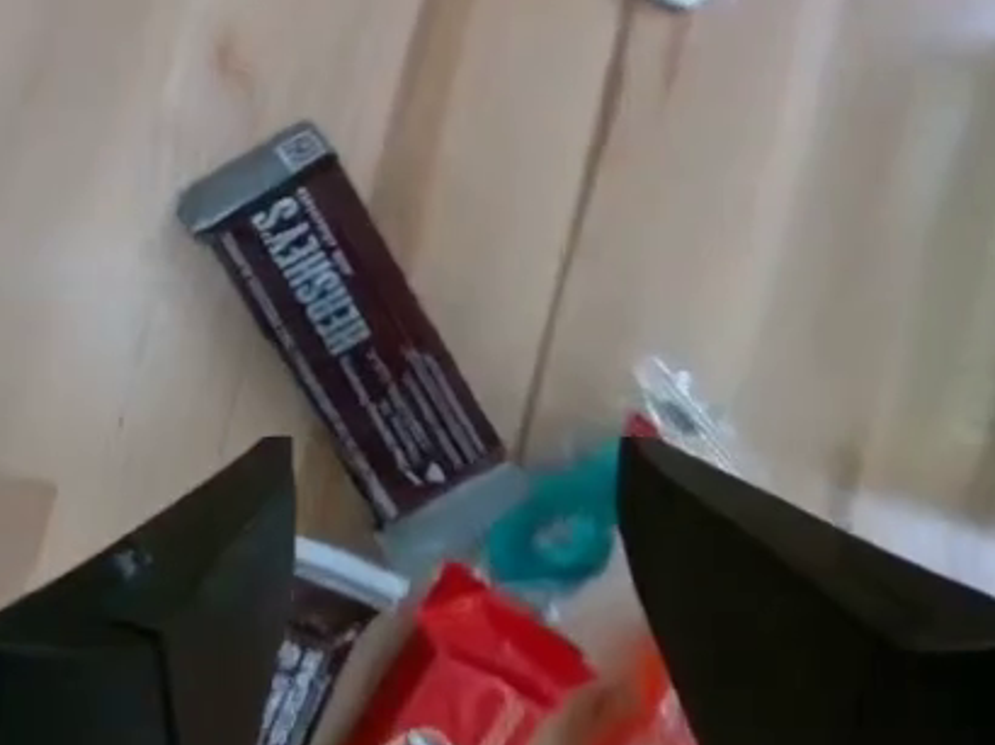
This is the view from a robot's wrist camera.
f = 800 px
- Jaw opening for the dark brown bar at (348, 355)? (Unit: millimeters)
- 28 mm.
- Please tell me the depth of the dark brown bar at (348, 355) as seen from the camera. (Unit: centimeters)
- 15.3 cm.
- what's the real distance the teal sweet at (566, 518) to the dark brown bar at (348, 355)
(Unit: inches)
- 2.2 in.
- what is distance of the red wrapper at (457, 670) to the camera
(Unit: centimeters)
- 15.4 cm.
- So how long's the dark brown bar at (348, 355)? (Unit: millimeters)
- 77 mm.
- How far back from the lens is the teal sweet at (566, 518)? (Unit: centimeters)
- 16.4 cm.
